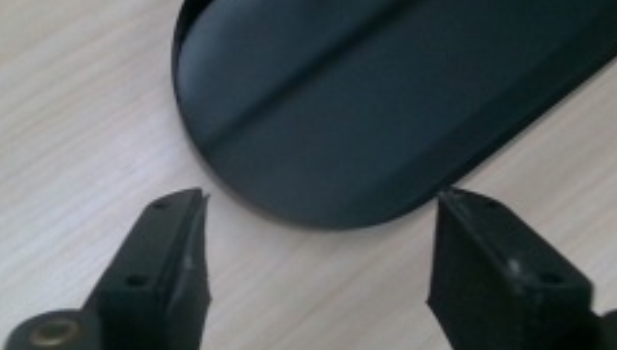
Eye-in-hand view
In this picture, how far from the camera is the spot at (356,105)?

0.293 metres

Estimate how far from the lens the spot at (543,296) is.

0.073 metres

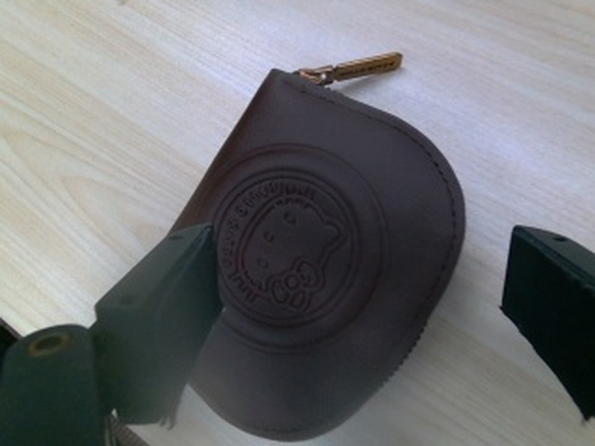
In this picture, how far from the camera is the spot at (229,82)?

0.162 metres

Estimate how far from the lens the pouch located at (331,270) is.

0.122 metres

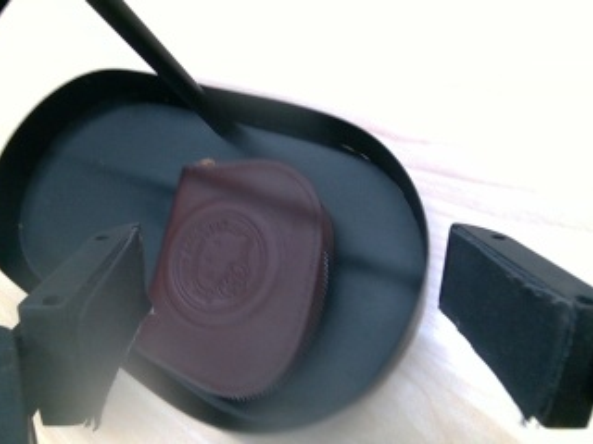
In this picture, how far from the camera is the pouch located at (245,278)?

0.178 metres

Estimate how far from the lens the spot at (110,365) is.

0.075 metres

